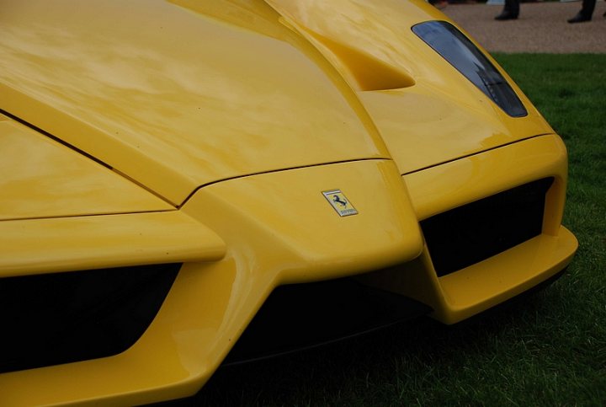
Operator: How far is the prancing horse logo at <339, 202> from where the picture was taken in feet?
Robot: 7.7 feet.
